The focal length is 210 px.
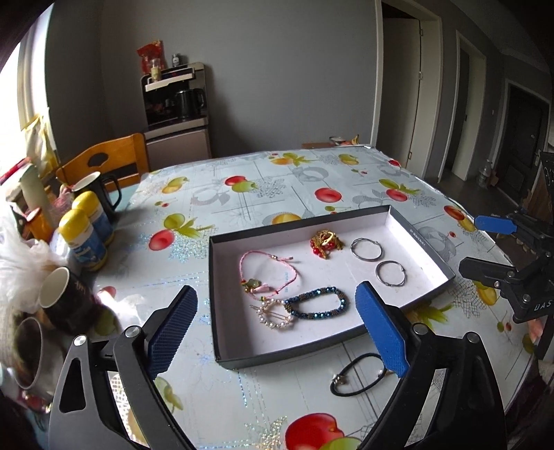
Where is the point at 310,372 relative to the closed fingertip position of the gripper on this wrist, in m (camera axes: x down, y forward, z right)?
(0.108, 0.045, 0.033)

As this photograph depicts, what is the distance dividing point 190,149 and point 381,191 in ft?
3.024

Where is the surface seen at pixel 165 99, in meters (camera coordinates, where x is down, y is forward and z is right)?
(-0.791, 0.992, -0.681)

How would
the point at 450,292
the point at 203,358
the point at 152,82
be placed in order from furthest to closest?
the point at 152,82
the point at 450,292
the point at 203,358

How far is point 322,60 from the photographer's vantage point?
3.639 ft

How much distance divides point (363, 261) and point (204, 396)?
26.2 centimetres

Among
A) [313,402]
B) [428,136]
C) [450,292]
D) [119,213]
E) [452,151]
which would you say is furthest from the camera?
[452,151]

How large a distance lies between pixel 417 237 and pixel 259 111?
1318 millimetres

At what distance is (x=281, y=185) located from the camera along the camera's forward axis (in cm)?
46.3

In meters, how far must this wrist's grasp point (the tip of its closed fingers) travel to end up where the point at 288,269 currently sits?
0.150

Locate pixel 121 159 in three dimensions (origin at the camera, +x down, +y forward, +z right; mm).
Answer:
(-237, 558, -534)

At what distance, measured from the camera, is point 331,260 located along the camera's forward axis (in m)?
0.288

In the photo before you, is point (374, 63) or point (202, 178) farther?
point (374, 63)

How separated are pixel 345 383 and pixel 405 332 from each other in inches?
5.88

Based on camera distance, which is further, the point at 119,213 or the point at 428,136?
the point at 428,136

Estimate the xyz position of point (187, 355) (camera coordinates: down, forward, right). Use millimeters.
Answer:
(139, 189, -99)

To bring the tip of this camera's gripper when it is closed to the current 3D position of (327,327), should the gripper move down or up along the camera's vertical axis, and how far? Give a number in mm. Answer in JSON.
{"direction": "down", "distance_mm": 73}

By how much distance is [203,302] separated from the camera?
24.5 cm

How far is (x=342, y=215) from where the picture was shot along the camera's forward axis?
12.31 inches

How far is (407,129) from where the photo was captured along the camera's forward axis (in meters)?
1.891

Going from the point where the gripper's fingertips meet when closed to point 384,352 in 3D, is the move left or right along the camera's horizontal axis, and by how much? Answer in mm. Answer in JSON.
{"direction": "right", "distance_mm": 46}

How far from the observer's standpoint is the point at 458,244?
295mm

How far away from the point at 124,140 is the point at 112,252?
1.481ft

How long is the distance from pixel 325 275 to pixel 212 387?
191mm

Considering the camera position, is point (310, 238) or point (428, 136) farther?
point (428, 136)

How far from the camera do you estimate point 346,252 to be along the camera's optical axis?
0.297 m

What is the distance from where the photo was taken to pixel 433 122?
1.578 m
